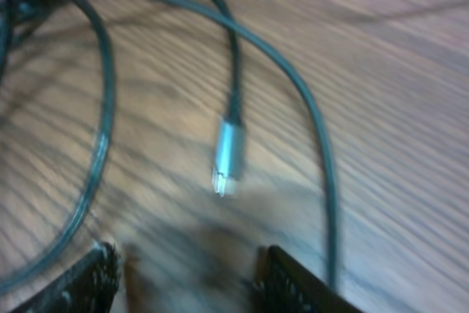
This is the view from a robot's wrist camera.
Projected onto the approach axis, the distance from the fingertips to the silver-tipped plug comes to 30 millimetres.
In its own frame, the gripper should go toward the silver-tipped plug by 14 millimetres to the right and 20 millimetres up.
